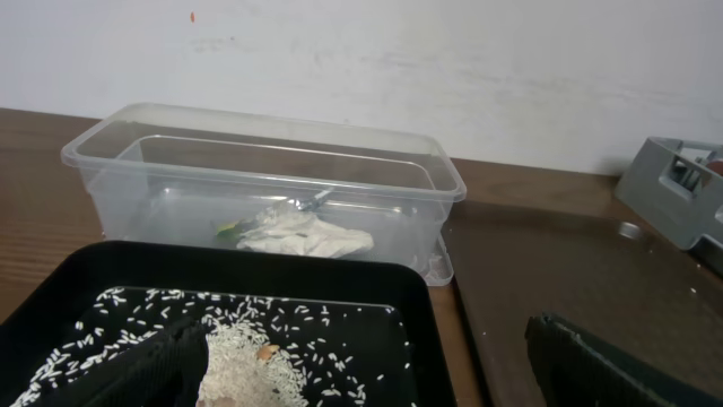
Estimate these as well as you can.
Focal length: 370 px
Moving straight along its axis, the tool tip reaches the level of the black tray near (109,265) after 6.5 inches.
To line the gripper up with the black tray near (109,265), it needs to move 7.9 inches to the left.
